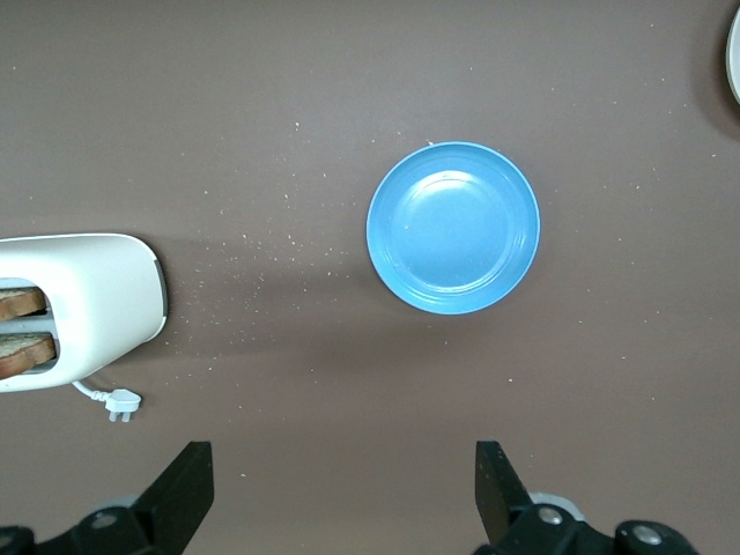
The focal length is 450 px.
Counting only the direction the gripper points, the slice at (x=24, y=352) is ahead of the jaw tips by 20.7cm.
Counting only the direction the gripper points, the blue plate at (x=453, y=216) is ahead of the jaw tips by 37.5cm.
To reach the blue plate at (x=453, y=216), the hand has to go right.
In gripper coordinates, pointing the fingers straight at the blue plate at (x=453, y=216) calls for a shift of 10.3cm right and 10.7cm up.
